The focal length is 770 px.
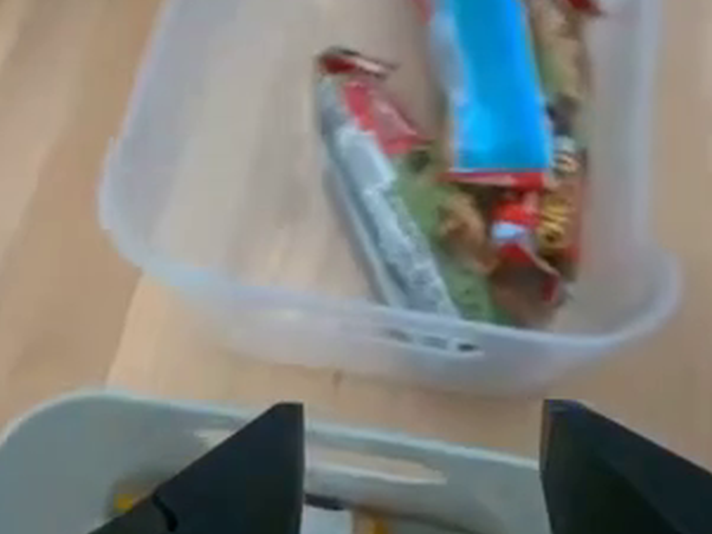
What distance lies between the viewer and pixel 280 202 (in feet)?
0.905

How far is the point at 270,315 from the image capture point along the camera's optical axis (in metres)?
0.209

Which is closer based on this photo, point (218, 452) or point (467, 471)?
point (218, 452)

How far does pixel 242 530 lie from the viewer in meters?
0.069

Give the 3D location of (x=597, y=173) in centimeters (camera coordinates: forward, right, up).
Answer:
(28.0, 8.6, 3.3)

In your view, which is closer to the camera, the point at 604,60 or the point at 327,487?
the point at 327,487

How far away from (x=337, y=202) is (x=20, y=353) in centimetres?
12.1

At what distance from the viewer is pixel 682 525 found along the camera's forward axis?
0.068 metres

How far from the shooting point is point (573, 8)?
27.8 cm

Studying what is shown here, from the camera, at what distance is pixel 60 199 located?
0.278 m

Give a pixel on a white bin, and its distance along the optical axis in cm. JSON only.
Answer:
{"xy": [39, 473], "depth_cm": 17.7}

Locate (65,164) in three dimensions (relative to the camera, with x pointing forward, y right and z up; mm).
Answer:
(284, -109, 38)

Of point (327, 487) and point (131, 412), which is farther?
point (327, 487)

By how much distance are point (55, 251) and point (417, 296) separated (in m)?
0.129

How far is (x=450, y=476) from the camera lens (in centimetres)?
17.3

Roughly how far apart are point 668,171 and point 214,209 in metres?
0.164

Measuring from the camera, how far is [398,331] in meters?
0.197

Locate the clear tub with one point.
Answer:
[251,12]

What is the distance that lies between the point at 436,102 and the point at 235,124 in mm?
77
